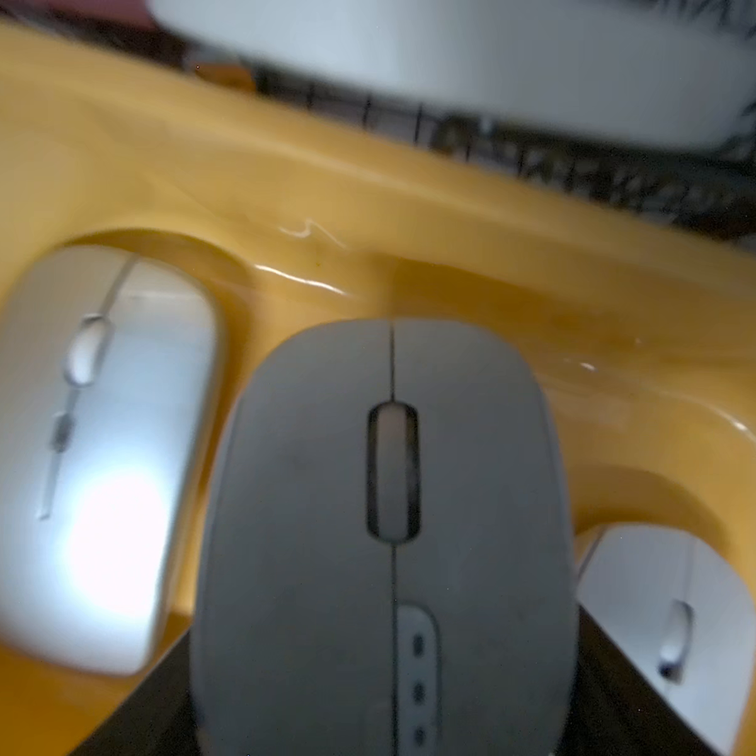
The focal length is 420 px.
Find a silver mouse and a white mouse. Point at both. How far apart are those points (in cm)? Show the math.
Silver mouse: pixel (88, 459), depth: about 9.7 cm
White mouse: pixel (671, 620), depth: about 11.0 cm
Offset across the image: about 14.8 cm
Depth offset = 11.0 - 9.7 = 1.3 cm
Total distance = sqrt(offset across the image^2 + depth offset^2) = sqrt(14.8^2 + 1.3^2) = 14.9 cm
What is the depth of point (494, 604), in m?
0.06
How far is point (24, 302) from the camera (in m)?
0.10
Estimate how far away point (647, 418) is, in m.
0.12
